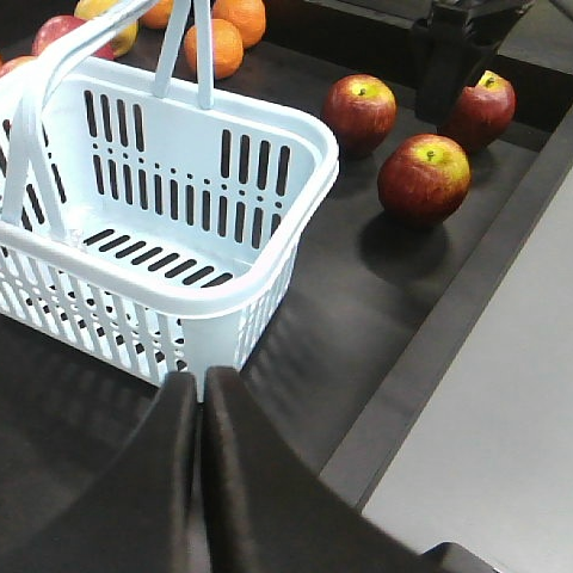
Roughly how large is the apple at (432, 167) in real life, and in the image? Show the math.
Actual size ≈ 7.8 cm
Edges: (399, 218), (451, 140)
Size in pixels = √((451 - 399)² + (218 - 140)²) = 94 px
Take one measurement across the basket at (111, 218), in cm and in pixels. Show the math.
Actual size ≈ 24.1 cm
Edges: (10, 316), (240, 95)
Size in pixels = √((240 - 10)² + (316 - 95)²) = 319 px
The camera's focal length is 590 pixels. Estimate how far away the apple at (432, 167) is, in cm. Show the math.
Depth = focal length · actual size / size in pixels = 590 · 7.8 / 94 = 49.0 cm
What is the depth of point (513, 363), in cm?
44.1
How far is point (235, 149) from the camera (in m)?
0.452
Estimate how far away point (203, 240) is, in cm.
53.0
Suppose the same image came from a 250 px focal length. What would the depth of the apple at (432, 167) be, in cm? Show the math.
Depth = focal length · actual size / size in pixels = 250 · 7.8 / 94 = 20.7 cm
